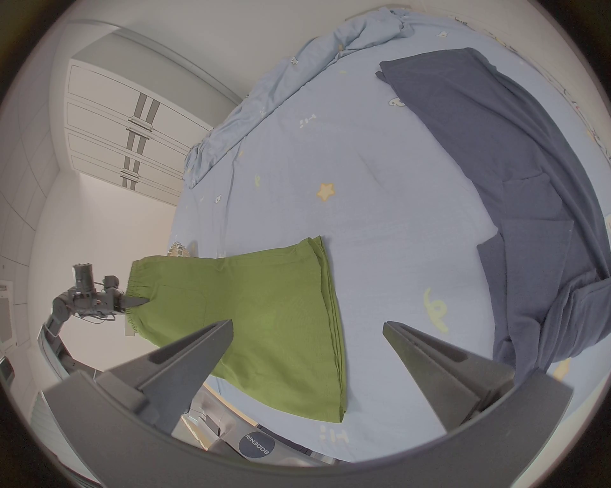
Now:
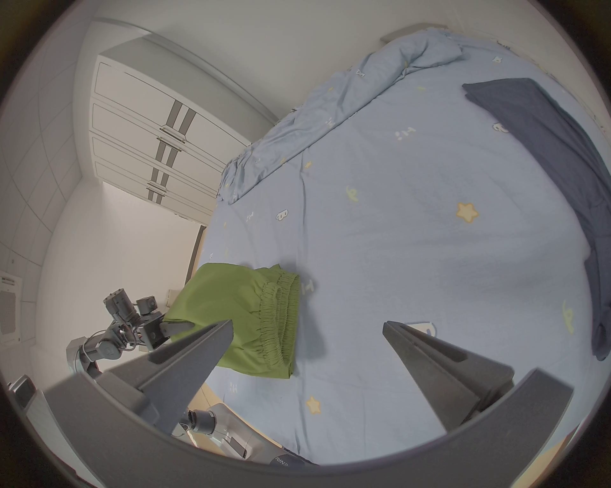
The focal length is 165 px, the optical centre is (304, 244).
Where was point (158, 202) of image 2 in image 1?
[132, 188]
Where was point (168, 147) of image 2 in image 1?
[137, 136]
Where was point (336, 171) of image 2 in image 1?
[254, 159]
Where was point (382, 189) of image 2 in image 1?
[275, 175]
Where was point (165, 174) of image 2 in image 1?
[137, 162]
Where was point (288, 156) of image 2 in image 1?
[232, 144]
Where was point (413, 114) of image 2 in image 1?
[322, 101]
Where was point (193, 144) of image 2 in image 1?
[159, 131]
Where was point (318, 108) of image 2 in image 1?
[256, 98]
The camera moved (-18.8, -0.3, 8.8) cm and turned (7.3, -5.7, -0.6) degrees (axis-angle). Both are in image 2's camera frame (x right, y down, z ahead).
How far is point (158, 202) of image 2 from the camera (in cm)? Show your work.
Same point in image 1: (132, 188)
Lens distortion: too large to triangulate
Estimated depth ≈ 164.3 cm
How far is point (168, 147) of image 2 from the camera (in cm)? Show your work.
Same point in image 1: (137, 136)
Lens distortion: too large to triangulate
Estimated depth ≈ 100.9 cm
